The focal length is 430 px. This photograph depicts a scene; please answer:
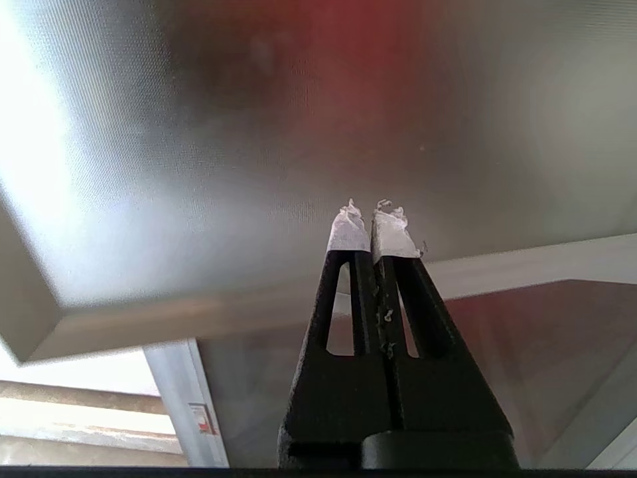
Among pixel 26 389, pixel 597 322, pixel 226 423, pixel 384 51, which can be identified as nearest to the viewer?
pixel 384 51

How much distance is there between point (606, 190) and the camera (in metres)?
0.33

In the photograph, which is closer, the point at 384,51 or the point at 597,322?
the point at 384,51

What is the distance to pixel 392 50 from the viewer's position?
0.968 feet

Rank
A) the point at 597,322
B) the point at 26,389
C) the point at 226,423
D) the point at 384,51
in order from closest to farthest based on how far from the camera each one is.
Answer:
1. the point at 384,51
2. the point at 597,322
3. the point at 226,423
4. the point at 26,389

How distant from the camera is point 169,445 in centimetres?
107.1

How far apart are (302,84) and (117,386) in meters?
0.95

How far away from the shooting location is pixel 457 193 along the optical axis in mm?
340

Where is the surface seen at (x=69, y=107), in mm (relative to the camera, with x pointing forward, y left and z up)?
(288, 166, 88)

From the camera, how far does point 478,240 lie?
35.7 cm

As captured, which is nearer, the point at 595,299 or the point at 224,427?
the point at 595,299

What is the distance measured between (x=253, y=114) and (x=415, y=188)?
0.14m

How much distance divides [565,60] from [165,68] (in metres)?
0.27

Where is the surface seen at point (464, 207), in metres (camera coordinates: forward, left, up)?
(0.345, -0.120, 0.026)

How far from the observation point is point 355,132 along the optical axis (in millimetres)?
326

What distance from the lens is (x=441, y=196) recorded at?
34.0cm

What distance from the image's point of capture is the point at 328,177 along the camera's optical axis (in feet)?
1.09

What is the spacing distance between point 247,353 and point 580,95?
1.342 ft

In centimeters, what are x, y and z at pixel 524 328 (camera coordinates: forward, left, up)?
(42.5, -21.0, -9.1)

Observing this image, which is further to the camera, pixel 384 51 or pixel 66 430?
pixel 66 430

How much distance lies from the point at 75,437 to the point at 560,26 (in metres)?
1.30

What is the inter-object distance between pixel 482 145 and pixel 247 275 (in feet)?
0.70

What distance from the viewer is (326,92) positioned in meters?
0.31
